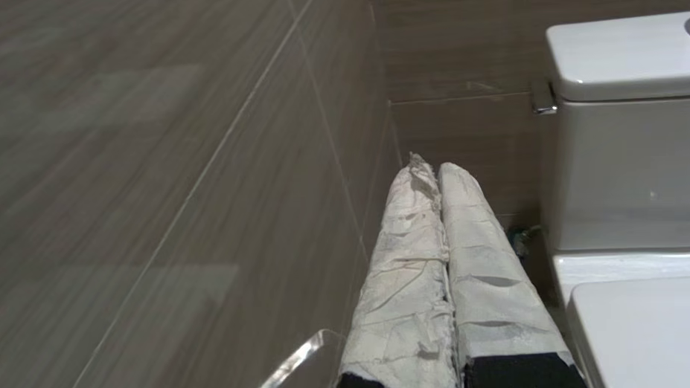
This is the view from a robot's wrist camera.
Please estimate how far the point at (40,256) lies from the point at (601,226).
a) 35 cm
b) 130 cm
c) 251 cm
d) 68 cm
d
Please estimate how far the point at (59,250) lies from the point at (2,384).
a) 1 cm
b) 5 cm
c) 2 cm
b
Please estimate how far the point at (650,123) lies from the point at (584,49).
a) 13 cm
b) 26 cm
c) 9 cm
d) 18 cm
a
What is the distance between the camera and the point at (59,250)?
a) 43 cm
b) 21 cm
b
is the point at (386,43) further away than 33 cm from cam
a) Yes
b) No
a
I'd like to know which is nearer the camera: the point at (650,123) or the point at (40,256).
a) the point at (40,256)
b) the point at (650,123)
a
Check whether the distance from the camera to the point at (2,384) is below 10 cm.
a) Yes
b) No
b
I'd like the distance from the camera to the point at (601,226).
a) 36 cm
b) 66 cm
b
